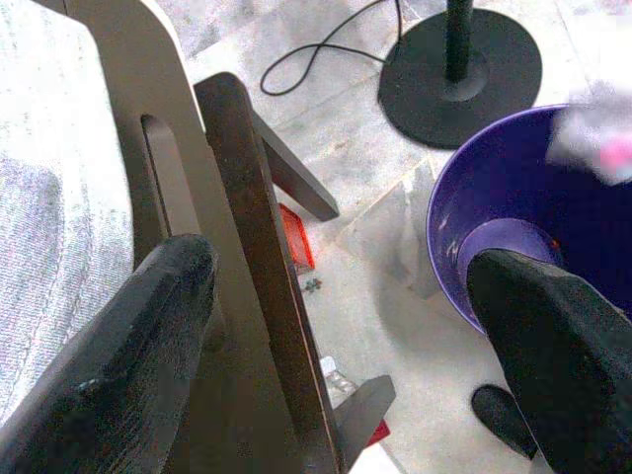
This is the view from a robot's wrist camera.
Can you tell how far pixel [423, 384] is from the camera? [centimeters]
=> Maybe 68.7 cm.
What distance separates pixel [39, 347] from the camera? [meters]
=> It's about 0.100 m away.
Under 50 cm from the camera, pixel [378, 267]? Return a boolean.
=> False
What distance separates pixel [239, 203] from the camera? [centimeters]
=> Maybe 35.2 cm.
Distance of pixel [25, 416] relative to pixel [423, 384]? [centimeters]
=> Around 70.6 cm.
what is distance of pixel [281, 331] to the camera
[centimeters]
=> The camera is 31.6 cm from pixel [281, 331].
